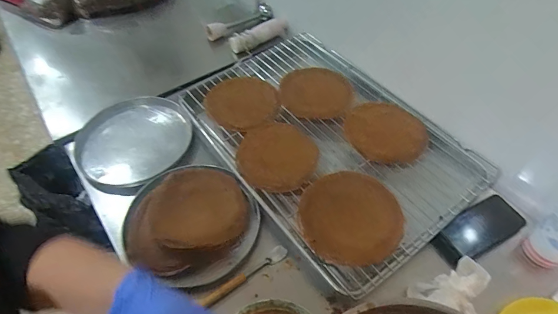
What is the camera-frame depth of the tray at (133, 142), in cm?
82.0
